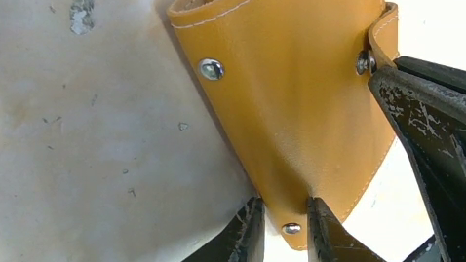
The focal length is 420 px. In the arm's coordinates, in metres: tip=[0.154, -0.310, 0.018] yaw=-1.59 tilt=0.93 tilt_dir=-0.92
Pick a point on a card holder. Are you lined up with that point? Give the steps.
Card holder: at (293, 76)
Spot straight below the gripper: (283, 207)
Error right in the image ≈ -0.006 m (measured in the arm's xy plane; from this camera angle, the point appears right of the landing spot)
Error up in the image ≈ 0.048 m
Image right, in the arm's axes = (cos(yaw), sin(yaw)) = (cos(-1.59), sin(-1.59)) = (-0.019, -1.000)
Image up, in the arm's axes = (-sin(yaw), cos(yaw)) = (1.000, -0.019)
Move = error right * image right + error up * image up = -0.006 * (-0.019, -1.000) + 0.048 * (1.000, -0.019) = (0.048, 0.005) m
New position = tip + move = (0.154, -0.310) + (0.048, 0.005) = (0.202, -0.305) m
Distance to move = sqrt(0.048^2 + 0.005^2) = 0.048 m
Lined up (within 0.02 m)? 0.048 >= 0.02, so no
